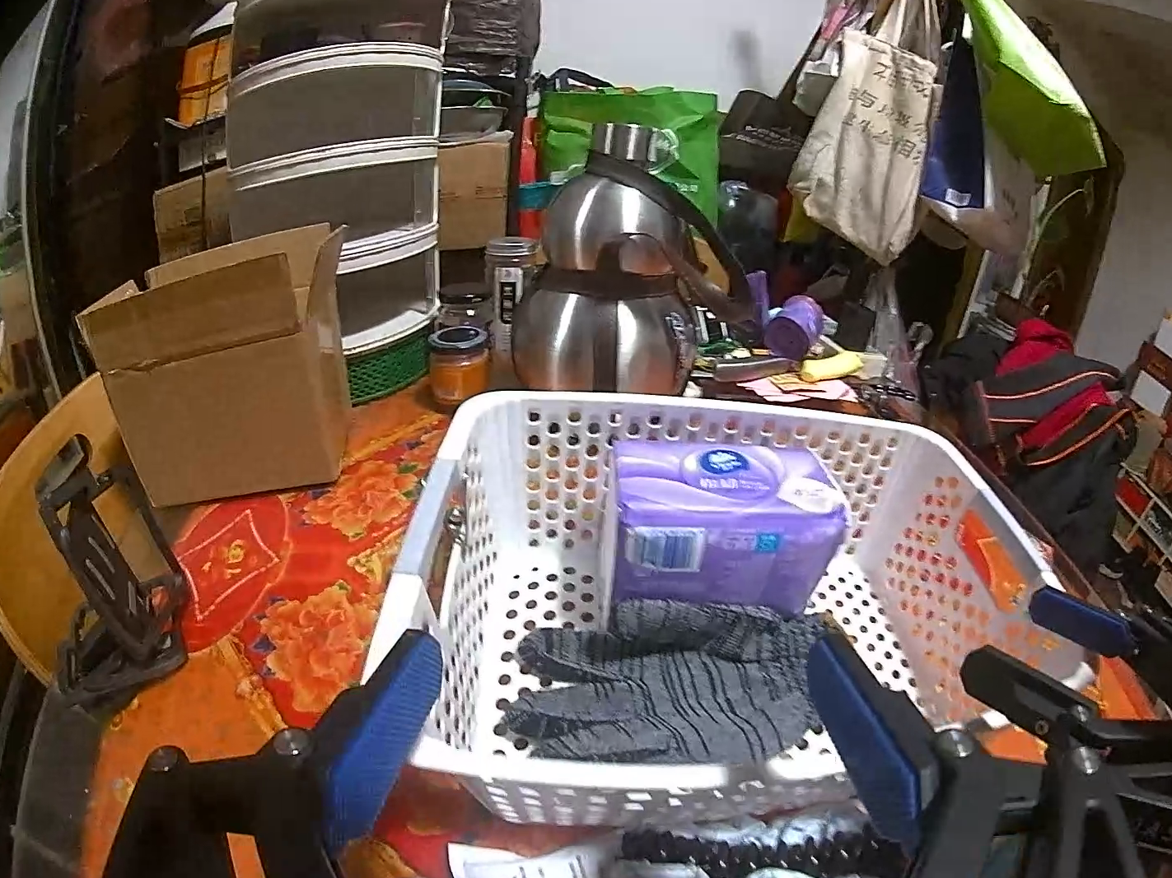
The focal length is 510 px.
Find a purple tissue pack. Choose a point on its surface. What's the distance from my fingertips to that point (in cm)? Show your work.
Where the fingertips would meet: pixel (624, 627), depth: about 13.1 cm
Purple tissue pack: pixel (720, 528), depth: about 23.5 cm
Forward = object depth - fingertip depth = 23.5 - 13.1 = 10.4 cm
Right of the fingertips: about 4.5 cm
Down from the fingertips: about -2.0 cm
Distance = sqrt(forward^2 + right^2 + down^2) = sqrt(10.4^2 + 4.5^2 + (-2.0)^2) = 11.5 cm
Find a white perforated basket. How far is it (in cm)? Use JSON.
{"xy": [472, 437], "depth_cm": 25.0}
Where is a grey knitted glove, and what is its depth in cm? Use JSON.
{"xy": [661, 693], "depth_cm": 25.2}
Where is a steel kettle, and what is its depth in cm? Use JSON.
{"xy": [613, 323], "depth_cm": 38.1}
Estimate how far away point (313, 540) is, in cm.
33.2
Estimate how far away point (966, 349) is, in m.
0.800
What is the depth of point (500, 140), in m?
0.711
